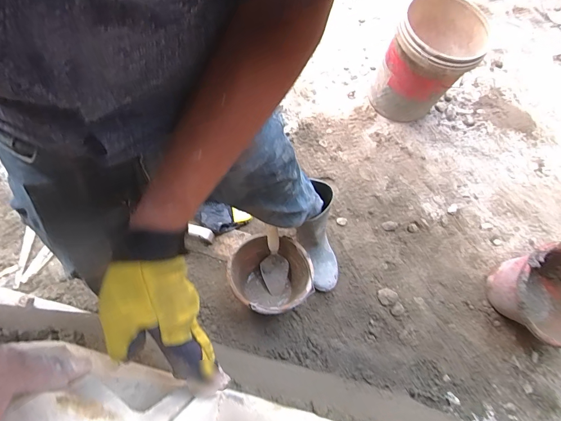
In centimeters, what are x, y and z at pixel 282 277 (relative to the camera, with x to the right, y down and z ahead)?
(0.7, 22.2, 111.0)

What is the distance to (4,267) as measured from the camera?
3.606ft

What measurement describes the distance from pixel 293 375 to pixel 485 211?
931 millimetres

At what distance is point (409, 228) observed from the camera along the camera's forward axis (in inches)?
49.36

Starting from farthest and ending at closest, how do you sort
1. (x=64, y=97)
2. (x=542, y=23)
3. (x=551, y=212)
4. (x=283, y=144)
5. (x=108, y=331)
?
(x=542, y=23)
(x=551, y=212)
(x=283, y=144)
(x=108, y=331)
(x=64, y=97)

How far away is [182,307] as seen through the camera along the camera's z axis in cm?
30.6

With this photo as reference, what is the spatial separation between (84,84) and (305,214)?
58.1 centimetres

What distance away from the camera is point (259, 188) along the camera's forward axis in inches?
22.24

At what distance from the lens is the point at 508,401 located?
103.6cm

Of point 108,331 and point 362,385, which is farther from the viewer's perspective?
point 362,385

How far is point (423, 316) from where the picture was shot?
112.1cm

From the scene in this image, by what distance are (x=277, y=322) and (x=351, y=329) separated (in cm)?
24.0

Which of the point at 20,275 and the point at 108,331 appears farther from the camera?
the point at 20,275

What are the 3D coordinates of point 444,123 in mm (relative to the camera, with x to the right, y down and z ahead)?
(720, -382, 1496)

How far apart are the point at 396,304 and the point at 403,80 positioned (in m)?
0.796

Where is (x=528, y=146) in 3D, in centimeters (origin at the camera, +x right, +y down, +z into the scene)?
(102.4, -26.7, 141.9)

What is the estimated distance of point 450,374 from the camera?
1.052 m

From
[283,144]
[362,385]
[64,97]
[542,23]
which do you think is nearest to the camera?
[64,97]

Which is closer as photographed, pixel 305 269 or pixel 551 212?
pixel 305 269

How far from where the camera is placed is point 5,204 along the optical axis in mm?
1211

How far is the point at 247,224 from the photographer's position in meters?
1.238

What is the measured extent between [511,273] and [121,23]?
4.007 feet

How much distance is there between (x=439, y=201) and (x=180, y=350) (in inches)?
48.96
